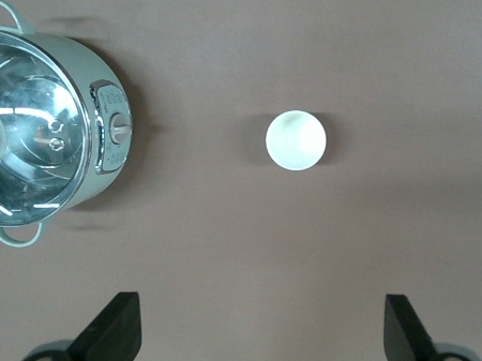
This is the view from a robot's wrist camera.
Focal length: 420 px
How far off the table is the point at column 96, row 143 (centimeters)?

12 cm.

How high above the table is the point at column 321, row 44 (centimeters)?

0 cm.

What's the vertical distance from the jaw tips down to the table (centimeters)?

46 cm.

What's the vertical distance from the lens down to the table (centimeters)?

61 cm.

